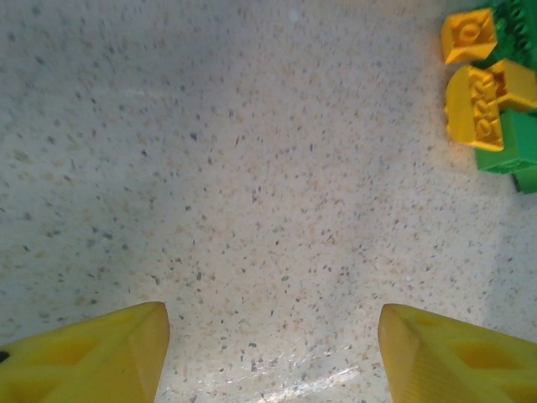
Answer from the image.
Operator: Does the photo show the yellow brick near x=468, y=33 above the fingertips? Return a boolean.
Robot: true
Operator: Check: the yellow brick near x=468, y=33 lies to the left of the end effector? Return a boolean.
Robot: false
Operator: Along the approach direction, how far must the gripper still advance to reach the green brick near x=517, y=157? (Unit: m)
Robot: 0.161 metres
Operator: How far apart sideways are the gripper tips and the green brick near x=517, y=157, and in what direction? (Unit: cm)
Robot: right 17.8 centimetres
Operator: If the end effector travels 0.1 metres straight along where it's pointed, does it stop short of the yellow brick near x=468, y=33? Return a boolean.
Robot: true
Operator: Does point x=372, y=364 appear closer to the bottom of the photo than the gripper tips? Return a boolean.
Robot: true
